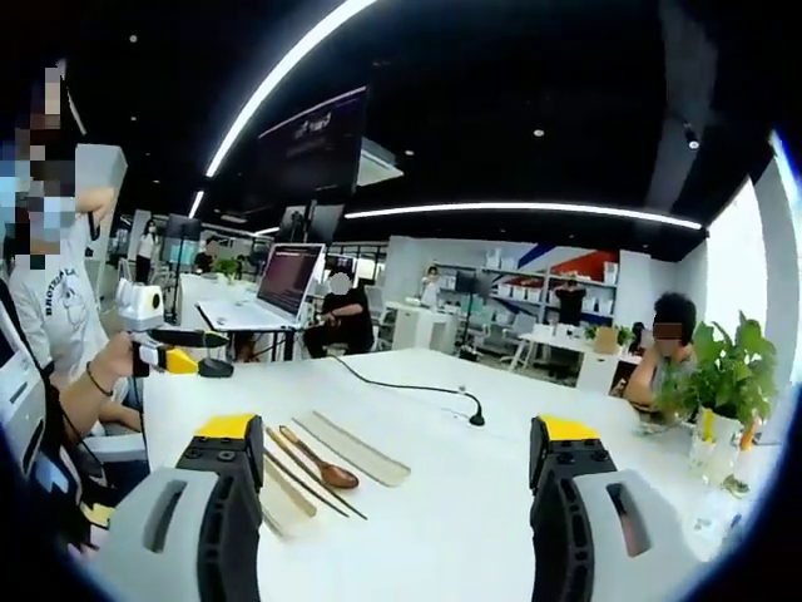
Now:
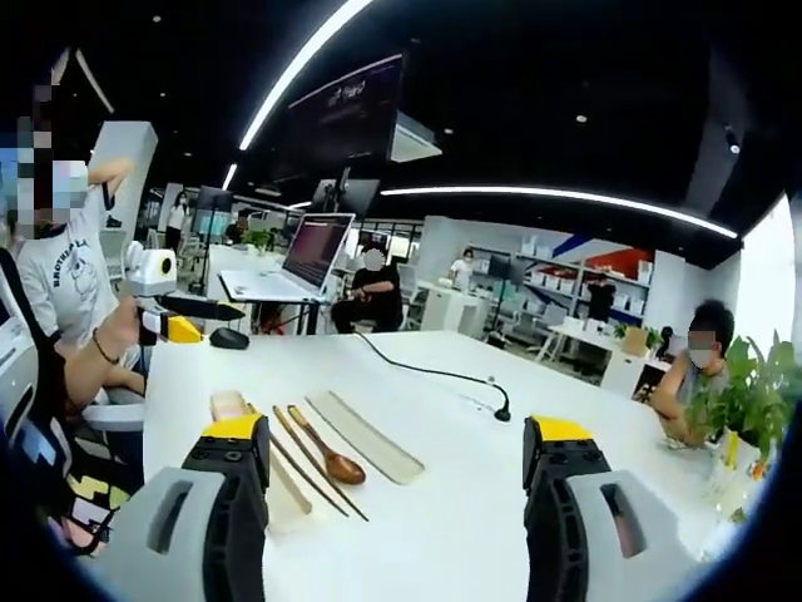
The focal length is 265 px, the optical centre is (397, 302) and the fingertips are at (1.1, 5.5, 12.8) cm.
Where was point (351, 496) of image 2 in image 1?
[348, 499]
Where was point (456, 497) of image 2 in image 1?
[444, 494]
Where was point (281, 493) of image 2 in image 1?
[284, 500]
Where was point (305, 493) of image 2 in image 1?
[307, 498]
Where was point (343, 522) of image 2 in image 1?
[343, 522]
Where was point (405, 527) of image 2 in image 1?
[400, 522]
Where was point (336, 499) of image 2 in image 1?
[334, 502]
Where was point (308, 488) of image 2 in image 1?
[307, 494]
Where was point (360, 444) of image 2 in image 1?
[349, 455]
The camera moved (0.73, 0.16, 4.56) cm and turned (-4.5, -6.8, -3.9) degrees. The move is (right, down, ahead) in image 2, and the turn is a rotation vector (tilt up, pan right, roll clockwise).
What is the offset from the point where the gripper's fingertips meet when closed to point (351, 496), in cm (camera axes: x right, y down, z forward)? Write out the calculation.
Same point in image 1: (348, 499)
Lens distortion: too large to triangulate
Depth by eye ~ 23.8 cm
Right of the camera ~ -5.2 cm
Down from the camera ~ 22.1 cm
From the fingertips = (right, down, depth) - fingertips = (-5.2, 22.1, 23.8) - (1.1, 5.5, 12.8) = (-6.3, 16.6, 11.0) cm
Would closing now pinch that exact spot? no
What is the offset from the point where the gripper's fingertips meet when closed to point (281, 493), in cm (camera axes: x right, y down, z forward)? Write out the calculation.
Same point in image 1: (284, 500)
Lens distortion: too large to triangulate
Depth by eye ~ 21.1 cm
Right of the camera ~ -12.6 cm
Down from the camera ~ 20.8 cm
From the fingertips = (right, down, depth) - fingertips = (-12.6, 20.8, 21.1) - (1.1, 5.5, 12.8) = (-13.7, 15.3, 8.3) cm
Would closing now pinch that exact spot? no
